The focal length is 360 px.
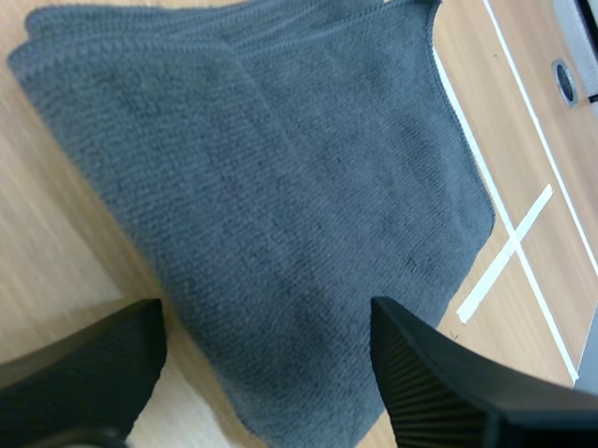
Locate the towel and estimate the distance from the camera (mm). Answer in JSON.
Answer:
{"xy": [281, 187], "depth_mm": 146}

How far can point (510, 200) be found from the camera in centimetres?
31.6

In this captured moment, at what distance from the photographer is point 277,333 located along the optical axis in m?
0.134

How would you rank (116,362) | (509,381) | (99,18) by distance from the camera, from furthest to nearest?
(99,18)
(116,362)
(509,381)

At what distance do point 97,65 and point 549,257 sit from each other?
0.390 metres

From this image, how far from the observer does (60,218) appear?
110mm

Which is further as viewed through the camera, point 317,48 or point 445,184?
point 445,184

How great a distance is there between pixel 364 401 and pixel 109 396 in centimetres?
10.4

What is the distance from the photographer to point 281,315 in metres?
0.135

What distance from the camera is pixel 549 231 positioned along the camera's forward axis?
359mm

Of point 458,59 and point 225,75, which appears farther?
point 458,59

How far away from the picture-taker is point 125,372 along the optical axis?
9.3 cm

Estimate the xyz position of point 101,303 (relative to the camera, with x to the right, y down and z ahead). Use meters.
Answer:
(-0.064, 0.026, 0.113)

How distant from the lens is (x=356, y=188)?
7.02 inches

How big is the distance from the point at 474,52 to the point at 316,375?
32.2 centimetres

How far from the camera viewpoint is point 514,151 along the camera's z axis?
0.343 meters

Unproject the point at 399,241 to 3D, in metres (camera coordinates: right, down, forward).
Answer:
(0.049, 0.010, 0.189)

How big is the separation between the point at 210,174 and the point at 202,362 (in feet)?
0.218
